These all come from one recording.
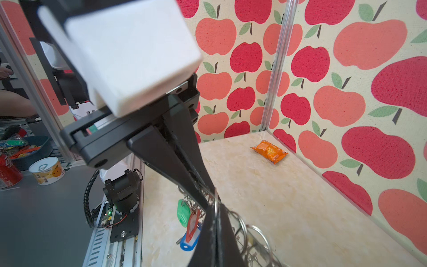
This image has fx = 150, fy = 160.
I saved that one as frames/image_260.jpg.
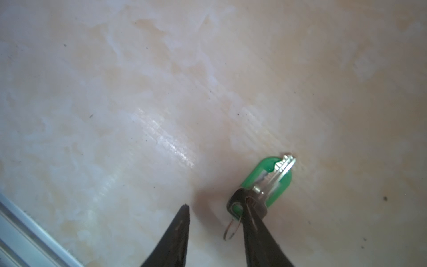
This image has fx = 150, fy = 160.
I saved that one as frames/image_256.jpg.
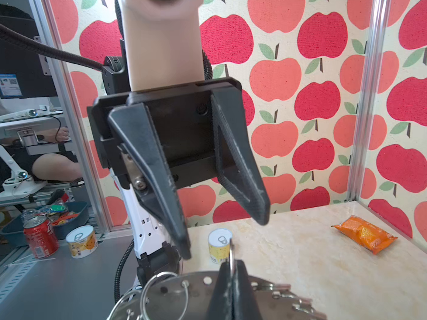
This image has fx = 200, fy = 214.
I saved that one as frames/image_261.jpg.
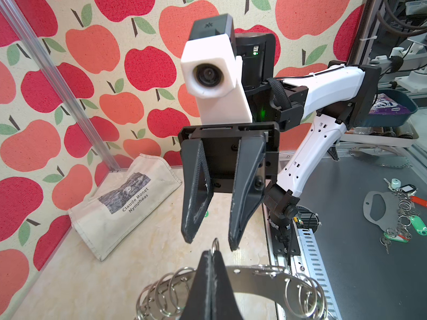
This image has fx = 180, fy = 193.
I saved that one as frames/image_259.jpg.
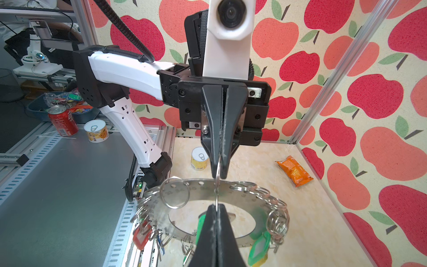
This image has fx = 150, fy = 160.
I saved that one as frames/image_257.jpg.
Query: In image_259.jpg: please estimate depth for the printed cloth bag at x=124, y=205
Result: 61.4 cm
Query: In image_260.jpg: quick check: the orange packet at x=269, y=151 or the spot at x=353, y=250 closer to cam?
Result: the spot at x=353, y=250
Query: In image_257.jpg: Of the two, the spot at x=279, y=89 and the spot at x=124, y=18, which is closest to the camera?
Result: the spot at x=124, y=18
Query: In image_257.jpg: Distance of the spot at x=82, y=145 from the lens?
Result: 62.7 cm
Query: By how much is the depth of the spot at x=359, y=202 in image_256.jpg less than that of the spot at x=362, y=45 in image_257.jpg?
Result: 52.1 cm
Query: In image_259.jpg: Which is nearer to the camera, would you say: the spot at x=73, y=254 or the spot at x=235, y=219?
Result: the spot at x=235, y=219
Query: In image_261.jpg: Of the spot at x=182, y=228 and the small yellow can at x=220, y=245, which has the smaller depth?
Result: the spot at x=182, y=228
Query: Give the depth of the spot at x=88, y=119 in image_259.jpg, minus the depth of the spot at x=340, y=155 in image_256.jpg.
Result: 68.3 cm
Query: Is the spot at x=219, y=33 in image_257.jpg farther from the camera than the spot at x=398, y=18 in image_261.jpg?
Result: no
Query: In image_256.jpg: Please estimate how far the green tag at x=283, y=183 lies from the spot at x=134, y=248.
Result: 12.0 cm
